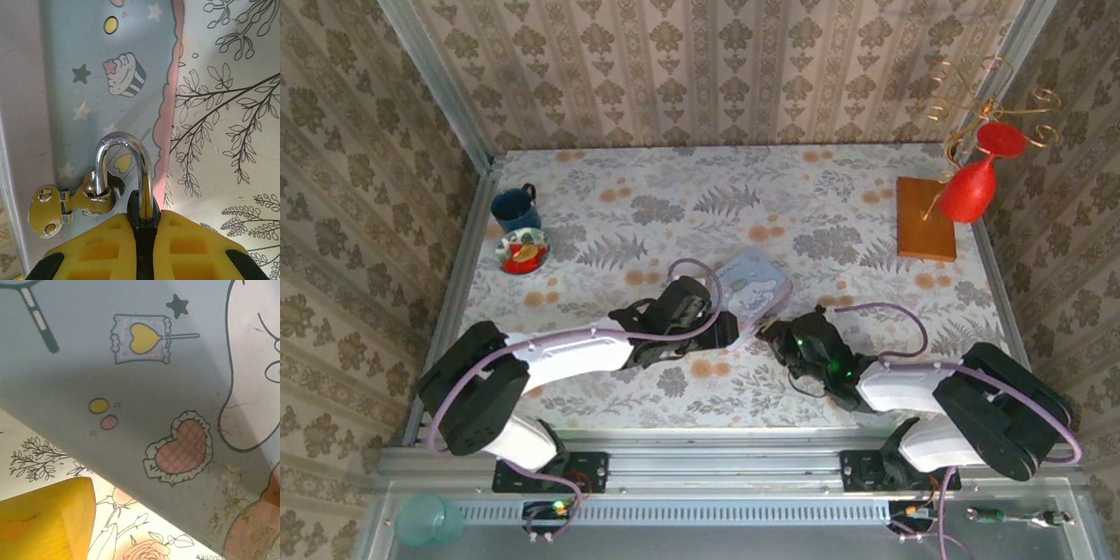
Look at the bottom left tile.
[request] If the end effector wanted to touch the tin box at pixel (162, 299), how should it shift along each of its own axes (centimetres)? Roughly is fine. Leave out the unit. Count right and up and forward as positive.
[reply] -1, +5, +1
